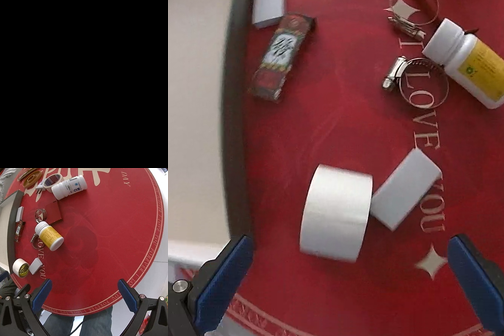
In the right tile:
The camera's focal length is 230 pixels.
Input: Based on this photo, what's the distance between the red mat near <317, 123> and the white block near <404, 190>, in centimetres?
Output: Around 7.4 centimetres, point to point.
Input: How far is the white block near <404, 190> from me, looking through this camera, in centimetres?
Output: It's roughly 15.0 centimetres from the lens.
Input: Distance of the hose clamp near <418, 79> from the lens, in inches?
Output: Somewhere near 6.0 inches.
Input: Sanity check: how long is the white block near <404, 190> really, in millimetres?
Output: 53 millimetres or so.
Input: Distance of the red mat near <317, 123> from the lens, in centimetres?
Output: 15.6 centimetres or so.
